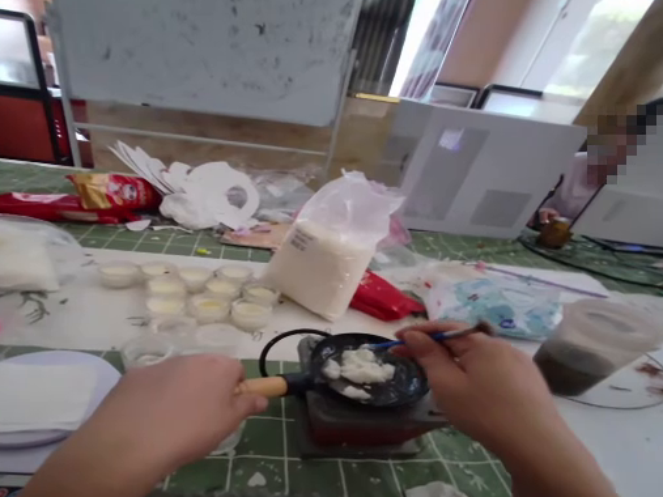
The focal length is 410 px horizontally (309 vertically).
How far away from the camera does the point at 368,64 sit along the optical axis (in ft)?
8.030

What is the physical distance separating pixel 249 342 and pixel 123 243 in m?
0.382

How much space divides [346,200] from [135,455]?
0.437 meters

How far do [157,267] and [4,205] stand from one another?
14.93 inches

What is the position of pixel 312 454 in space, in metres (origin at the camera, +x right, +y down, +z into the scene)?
(-0.016, 0.245, 0.335)

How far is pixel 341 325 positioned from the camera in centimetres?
56.2

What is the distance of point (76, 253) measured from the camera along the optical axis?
1.897ft

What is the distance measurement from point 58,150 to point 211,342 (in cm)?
309.3

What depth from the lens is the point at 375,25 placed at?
2.343 metres

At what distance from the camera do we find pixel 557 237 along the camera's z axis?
3.616 ft

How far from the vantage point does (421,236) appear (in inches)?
38.30

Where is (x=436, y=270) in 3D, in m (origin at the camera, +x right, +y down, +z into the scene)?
(0.177, 0.054, 0.724)

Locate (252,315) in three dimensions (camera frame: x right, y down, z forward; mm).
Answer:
(-103, 115, 512)

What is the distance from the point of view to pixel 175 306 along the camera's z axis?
493 millimetres

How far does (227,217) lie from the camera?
2.798 ft

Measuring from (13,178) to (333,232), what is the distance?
0.858 meters

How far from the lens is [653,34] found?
2.215 meters
